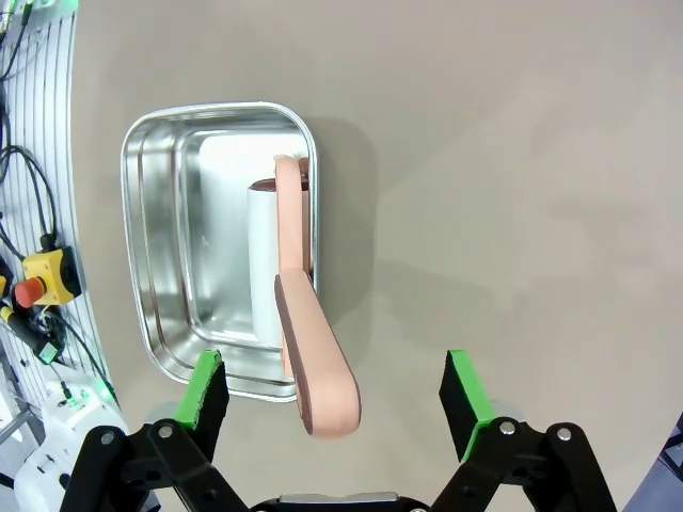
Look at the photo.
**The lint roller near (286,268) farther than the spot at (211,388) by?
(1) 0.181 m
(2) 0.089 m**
(2) 0.089 m

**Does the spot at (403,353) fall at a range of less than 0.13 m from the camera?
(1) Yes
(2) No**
(2) No

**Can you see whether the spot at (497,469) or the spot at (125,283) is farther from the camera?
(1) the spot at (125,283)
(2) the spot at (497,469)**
(1) the spot at (125,283)

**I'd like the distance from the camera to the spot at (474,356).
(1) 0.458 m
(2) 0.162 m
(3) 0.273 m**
(3) 0.273 m

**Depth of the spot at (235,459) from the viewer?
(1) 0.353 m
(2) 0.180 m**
(1) 0.353 m

